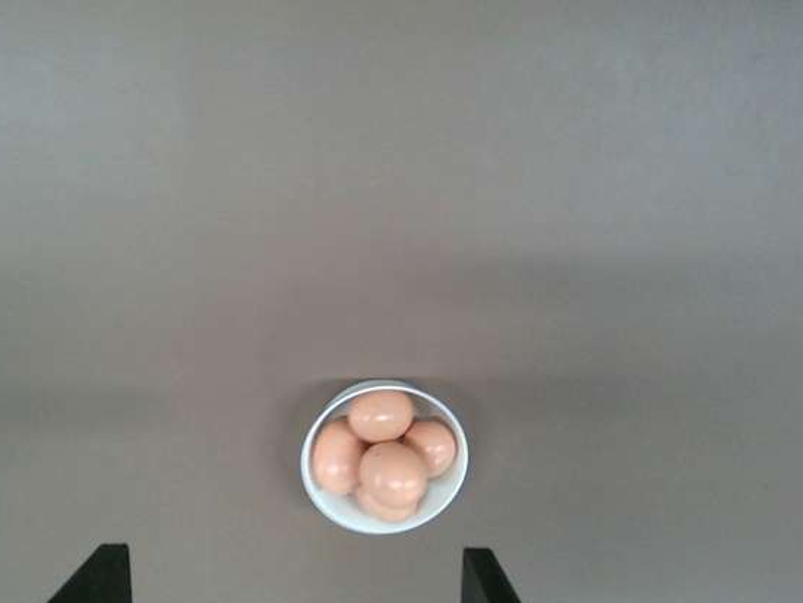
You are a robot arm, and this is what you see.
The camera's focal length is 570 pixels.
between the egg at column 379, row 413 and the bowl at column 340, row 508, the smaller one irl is the egg.
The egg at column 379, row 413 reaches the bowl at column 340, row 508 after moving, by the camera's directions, 27mm left, 74mm down and 30mm forward.
